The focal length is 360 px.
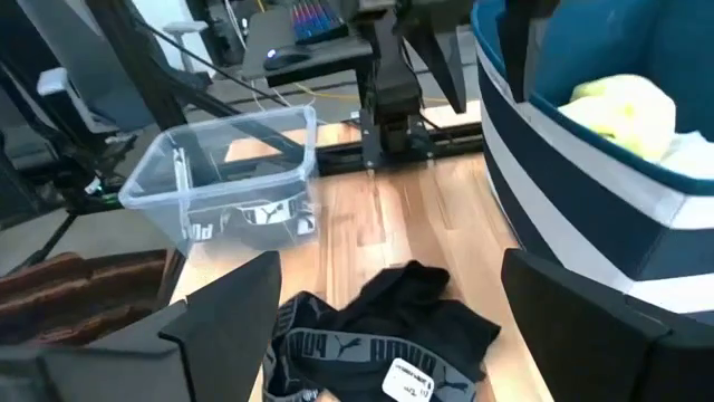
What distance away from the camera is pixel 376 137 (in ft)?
2.32

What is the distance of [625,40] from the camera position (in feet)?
1.65

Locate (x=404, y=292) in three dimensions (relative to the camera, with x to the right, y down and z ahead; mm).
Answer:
(48, 109, 434)

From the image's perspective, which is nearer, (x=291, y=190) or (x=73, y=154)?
(x=291, y=190)

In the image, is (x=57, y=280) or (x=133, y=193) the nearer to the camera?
(x=133, y=193)

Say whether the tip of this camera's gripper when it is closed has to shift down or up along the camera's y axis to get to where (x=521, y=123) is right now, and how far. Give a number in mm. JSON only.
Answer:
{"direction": "up", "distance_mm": 91}

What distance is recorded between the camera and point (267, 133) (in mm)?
593

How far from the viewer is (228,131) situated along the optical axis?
0.59 m

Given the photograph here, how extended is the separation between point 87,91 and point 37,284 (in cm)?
169.6

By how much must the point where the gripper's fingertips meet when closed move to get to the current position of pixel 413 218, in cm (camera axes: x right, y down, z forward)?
(6.6, 0.9, 45.8)

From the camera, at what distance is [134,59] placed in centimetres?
50.9

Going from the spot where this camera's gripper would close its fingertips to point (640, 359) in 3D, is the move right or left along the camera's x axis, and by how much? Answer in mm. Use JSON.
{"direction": "right", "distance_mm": 36}

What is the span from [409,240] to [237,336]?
47.0cm

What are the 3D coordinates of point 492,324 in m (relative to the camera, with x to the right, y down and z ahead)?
(0.142, 0.136, 0.399)

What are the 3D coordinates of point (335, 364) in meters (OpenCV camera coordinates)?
(-0.031, 0.173, 0.382)

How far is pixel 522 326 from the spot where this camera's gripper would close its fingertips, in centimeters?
3.7

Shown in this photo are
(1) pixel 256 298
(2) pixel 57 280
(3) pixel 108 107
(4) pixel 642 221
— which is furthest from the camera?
(3) pixel 108 107

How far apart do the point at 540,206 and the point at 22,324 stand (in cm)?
73.5

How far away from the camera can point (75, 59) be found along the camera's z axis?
5.929ft

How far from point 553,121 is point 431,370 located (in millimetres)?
253

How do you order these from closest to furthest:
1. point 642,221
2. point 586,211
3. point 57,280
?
point 642,221 < point 586,211 < point 57,280

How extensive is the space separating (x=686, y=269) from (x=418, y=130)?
1.649 feet

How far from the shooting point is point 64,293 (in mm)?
551

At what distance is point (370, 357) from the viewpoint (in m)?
0.38

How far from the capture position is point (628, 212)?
24.0cm

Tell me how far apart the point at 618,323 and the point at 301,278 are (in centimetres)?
47.6

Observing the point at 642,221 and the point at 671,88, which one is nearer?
the point at 642,221
